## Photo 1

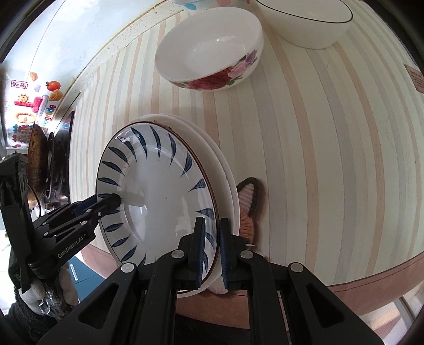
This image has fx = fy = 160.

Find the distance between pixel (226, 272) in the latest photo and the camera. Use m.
0.069 m

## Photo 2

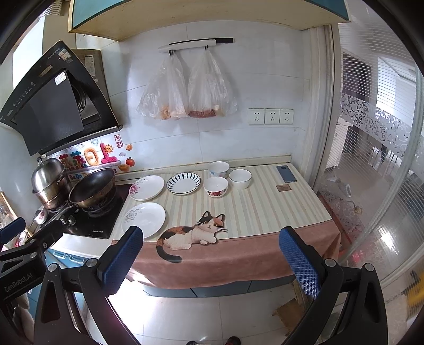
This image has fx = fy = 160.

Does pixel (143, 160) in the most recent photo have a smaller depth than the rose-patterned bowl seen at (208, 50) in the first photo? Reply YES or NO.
NO

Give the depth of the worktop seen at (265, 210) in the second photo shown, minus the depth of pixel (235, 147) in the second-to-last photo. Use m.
0.525 m

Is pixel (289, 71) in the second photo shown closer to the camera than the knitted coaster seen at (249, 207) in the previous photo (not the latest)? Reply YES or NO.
NO

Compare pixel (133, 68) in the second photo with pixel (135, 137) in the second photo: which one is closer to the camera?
Pixel (133, 68) in the second photo

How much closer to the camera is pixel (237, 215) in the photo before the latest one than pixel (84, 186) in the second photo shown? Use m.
0.627 m

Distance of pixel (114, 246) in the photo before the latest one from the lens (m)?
0.156 m

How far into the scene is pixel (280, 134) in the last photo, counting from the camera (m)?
0.839 m

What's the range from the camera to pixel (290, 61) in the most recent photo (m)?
0.585 m

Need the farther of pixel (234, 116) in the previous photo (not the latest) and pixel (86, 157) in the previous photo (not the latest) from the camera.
Pixel (86, 157) in the previous photo (not the latest)

